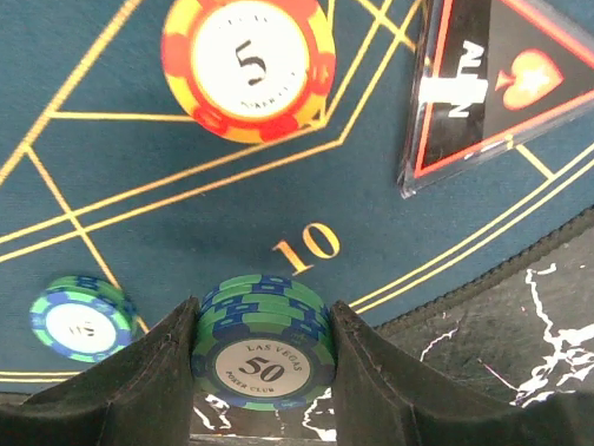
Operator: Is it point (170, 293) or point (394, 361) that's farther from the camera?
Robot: Point (170, 293).
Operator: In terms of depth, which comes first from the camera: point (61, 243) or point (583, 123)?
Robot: Point (583, 123).
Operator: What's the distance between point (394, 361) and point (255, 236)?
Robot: ~83mm.
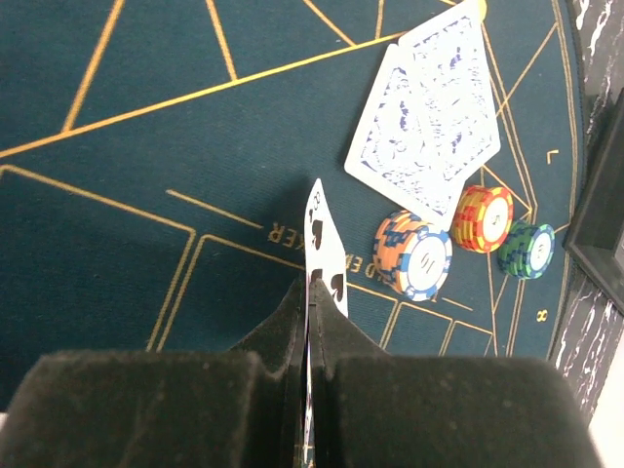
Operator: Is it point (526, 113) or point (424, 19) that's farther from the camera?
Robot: Point (526, 113).
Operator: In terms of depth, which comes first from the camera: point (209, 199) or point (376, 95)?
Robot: Point (209, 199).
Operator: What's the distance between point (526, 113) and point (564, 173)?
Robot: ~86mm.
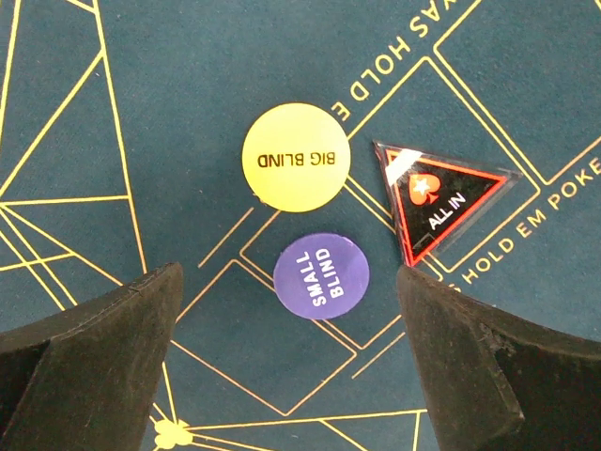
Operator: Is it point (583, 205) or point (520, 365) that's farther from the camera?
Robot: Point (583, 205).
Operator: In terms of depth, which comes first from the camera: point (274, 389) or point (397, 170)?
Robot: Point (397, 170).
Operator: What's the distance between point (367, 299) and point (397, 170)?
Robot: ~70mm.
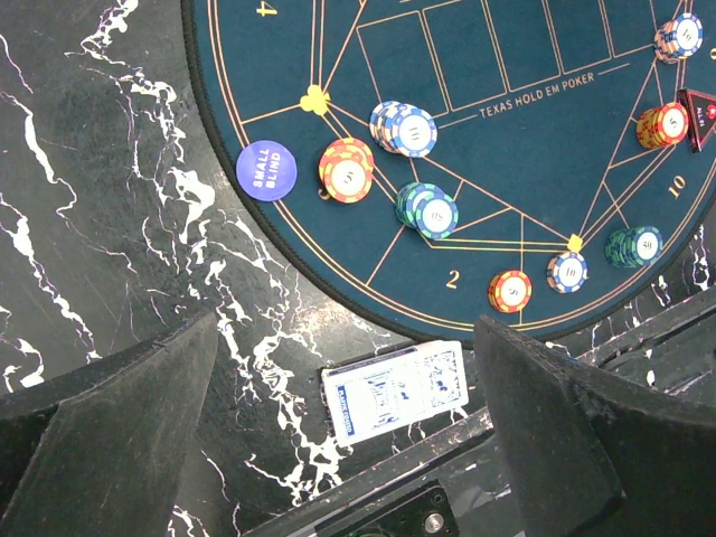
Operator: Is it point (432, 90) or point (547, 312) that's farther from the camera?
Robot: Point (547, 312).
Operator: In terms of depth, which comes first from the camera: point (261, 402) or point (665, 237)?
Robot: Point (261, 402).
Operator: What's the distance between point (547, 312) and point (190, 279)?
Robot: ~343mm.
